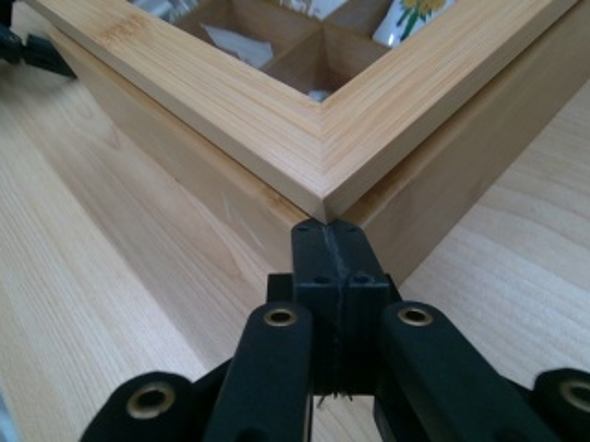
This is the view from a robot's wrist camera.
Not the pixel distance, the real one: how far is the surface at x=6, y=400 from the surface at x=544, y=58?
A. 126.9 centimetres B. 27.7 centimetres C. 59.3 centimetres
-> B
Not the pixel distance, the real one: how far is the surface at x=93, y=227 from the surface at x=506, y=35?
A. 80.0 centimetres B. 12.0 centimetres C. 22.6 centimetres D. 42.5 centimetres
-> C
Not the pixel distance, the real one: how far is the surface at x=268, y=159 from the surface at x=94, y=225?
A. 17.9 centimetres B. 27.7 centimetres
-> A
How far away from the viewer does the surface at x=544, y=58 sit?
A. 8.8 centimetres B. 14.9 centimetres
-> B
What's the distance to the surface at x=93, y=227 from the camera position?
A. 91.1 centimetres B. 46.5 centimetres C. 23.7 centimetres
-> C
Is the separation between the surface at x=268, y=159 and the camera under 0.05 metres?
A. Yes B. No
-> B
